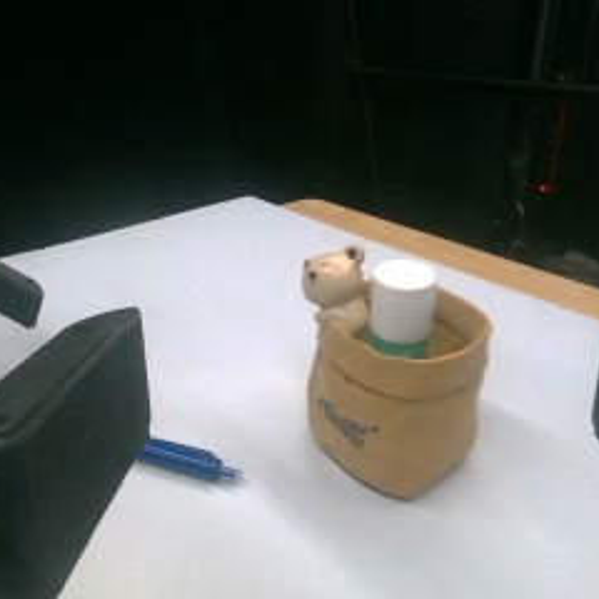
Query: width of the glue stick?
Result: 0.9 inches
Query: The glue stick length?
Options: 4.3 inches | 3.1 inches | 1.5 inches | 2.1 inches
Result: 1.5 inches
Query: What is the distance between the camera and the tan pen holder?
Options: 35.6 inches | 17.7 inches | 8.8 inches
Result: 8.8 inches
